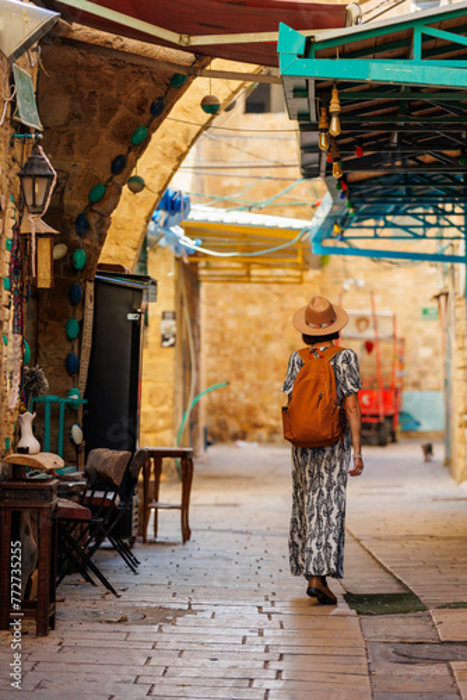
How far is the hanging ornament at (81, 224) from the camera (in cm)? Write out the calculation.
Opposite edges: (79, 213), (84, 235)
Physical size ≈ 16.5 cm
Size in the image = √((84 − 79)² + (235 − 213)²) = 23 px
Focal length ≈ 990 px
Depth = focal length × physical size / size in the image = 990 × 16.5 / 23 = 710.2 cm
